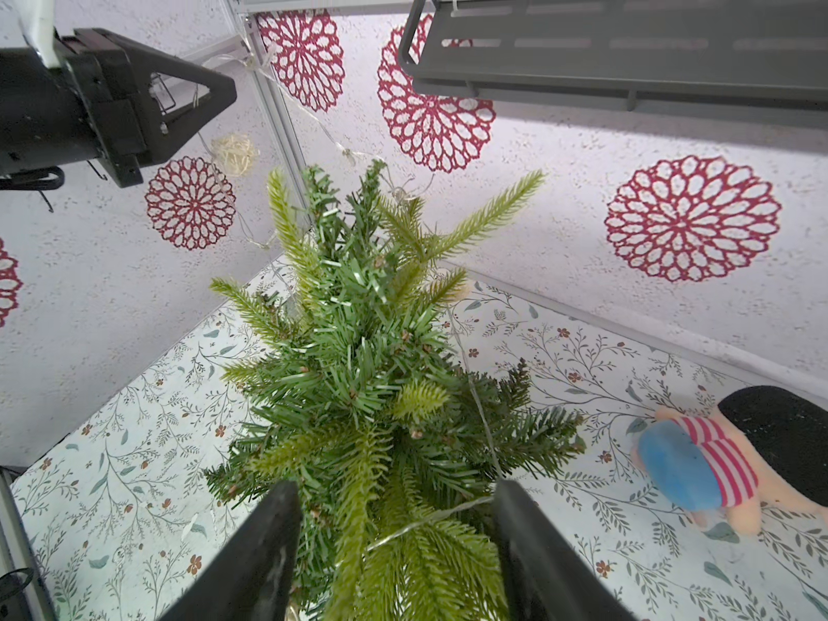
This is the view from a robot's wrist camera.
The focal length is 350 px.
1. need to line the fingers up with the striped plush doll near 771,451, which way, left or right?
right
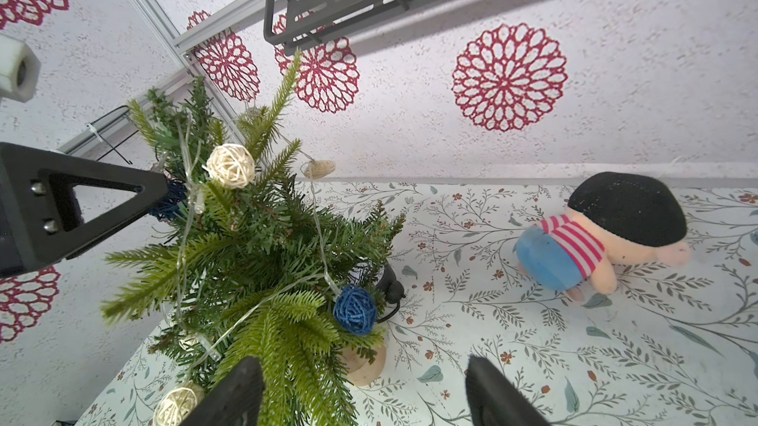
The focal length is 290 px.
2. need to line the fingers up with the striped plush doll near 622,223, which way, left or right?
right
